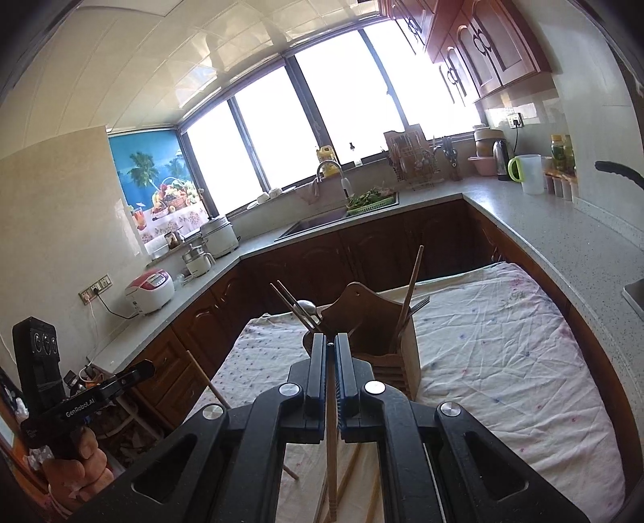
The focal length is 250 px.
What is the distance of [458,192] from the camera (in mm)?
1097

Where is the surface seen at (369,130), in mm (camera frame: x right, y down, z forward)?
(327, -1136, 1674)

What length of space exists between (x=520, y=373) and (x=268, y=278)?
1.536 metres

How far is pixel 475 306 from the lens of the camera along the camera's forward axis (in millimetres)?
450

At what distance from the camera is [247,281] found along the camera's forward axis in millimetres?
1644

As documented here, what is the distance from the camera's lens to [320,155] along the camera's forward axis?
1714 millimetres

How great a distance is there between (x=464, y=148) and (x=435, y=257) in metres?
0.805

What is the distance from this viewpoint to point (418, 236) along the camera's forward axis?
4.105 feet

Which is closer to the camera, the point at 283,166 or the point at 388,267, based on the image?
the point at 388,267

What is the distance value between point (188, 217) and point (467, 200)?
223.4cm

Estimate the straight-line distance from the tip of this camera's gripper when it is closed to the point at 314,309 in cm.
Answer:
25.9

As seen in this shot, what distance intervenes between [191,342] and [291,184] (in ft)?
4.984

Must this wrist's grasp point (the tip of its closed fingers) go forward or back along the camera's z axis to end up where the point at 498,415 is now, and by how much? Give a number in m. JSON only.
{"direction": "forward", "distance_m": 0.108}

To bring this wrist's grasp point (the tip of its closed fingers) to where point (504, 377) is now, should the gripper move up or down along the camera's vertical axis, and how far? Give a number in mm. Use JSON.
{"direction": "down", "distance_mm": 118}

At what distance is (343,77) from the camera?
1512 mm

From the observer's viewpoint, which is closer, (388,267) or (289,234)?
(388,267)

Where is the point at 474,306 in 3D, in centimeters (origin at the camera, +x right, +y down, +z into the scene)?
(30.9, 6.4, 45.4)

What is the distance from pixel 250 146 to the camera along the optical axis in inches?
77.04

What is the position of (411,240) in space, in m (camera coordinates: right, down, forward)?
(0.453, -0.190, 1.272)

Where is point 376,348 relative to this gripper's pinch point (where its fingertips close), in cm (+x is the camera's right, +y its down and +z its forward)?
(6.8, 6.6, 20.8)

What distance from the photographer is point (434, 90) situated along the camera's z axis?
137.5 centimetres

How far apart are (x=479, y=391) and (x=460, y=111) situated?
1.894 meters

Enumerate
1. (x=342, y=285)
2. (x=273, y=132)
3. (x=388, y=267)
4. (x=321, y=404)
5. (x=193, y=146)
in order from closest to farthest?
1. (x=321, y=404)
2. (x=388, y=267)
3. (x=342, y=285)
4. (x=273, y=132)
5. (x=193, y=146)

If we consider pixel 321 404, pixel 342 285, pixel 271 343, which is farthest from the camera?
pixel 342 285

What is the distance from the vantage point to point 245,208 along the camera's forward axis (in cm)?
214.7

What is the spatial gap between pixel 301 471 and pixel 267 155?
2.251 meters
